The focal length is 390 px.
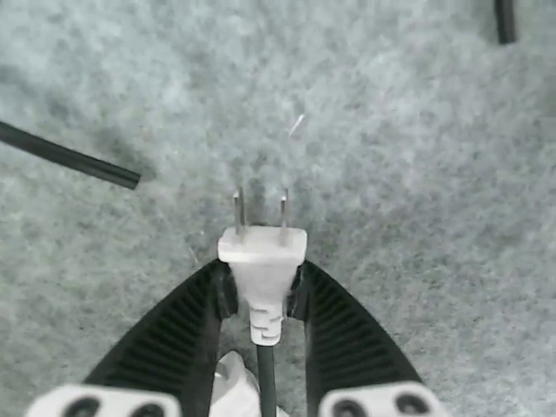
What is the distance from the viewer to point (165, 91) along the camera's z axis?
101 millimetres

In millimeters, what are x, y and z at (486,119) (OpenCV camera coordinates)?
(55, -25, 110)

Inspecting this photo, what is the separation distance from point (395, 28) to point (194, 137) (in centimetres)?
5.9

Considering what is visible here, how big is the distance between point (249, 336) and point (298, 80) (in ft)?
0.286

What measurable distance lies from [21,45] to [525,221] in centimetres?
14.9

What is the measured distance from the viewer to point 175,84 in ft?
0.331

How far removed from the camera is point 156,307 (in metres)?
0.099

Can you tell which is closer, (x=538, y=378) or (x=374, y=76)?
(x=374, y=76)

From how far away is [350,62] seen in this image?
0.101 metres

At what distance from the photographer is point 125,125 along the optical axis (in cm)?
10.5

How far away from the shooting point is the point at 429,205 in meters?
0.120

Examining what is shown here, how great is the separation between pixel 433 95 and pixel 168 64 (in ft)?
0.228

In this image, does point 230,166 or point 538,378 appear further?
point 538,378

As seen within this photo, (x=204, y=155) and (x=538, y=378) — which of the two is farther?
(x=538, y=378)

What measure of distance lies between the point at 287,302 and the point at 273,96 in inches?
2.38

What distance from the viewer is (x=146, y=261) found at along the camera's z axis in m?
0.123

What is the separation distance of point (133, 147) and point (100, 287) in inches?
1.94

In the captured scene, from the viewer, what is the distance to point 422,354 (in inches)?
5.74

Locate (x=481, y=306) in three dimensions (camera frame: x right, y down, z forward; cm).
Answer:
(6.8, 3.4, 13.7)

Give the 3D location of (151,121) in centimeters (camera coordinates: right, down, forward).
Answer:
(-3.6, -2.3, 10.4)

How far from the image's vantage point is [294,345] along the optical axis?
0.461 ft
